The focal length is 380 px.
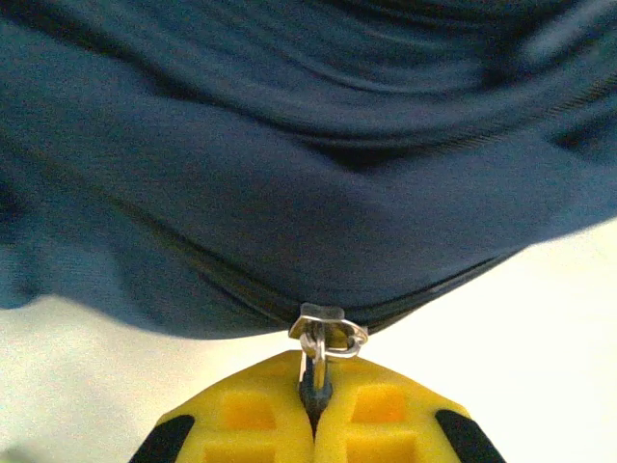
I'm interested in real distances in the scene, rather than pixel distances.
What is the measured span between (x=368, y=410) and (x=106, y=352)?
106 mm

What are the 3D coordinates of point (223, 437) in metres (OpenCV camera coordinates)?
(-0.013, 0.032, 0.058)

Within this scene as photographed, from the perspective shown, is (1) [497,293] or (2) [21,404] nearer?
(2) [21,404]

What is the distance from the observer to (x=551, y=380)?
0.756 feet

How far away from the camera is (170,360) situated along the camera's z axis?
14.3 cm

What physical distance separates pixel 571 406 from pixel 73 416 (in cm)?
26.7

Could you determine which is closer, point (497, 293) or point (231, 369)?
point (231, 369)

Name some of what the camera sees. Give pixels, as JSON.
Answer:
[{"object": "backpack", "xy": [290, 174]}]

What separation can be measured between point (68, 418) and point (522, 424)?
221mm

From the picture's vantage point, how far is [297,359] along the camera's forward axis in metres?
0.086

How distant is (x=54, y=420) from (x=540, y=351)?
0.253 m

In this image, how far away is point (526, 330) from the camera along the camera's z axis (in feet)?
0.767

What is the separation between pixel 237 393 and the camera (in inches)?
2.81

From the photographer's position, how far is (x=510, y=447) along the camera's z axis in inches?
7.94

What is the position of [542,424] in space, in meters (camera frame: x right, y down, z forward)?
(0.134, 0.113, 0.217)

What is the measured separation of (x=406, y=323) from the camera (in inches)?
7.70

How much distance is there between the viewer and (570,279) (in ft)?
0.882

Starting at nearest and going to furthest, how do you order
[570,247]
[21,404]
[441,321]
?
[21,404], [441,321], [570,247]
